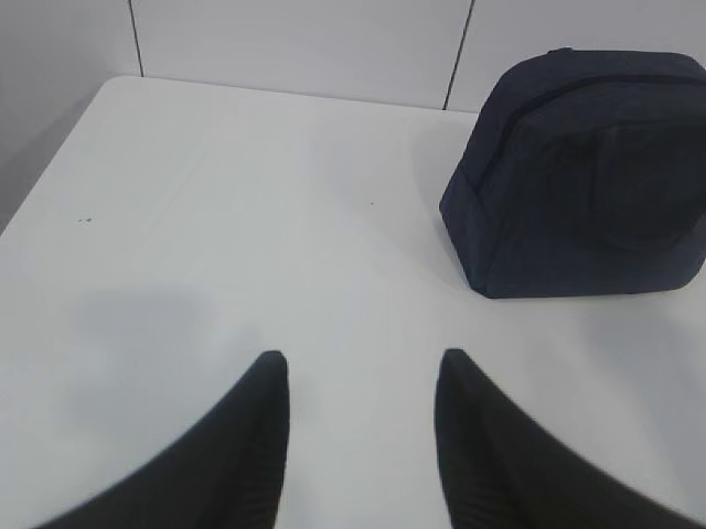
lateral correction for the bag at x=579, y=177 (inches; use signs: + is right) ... 5.8
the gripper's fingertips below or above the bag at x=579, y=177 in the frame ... below
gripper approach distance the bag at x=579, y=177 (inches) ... 10.2
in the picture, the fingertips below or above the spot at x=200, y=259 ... below
